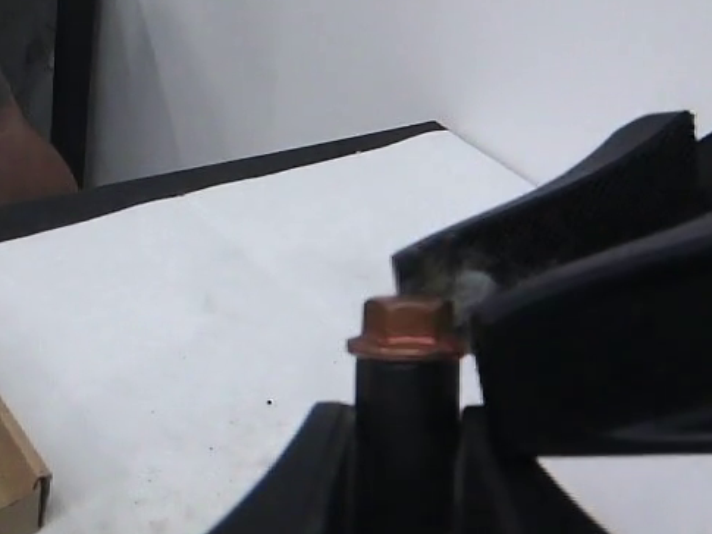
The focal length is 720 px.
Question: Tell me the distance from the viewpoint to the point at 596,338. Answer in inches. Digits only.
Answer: 4

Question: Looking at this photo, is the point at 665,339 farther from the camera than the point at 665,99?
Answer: No.

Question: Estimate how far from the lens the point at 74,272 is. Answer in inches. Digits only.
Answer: 21

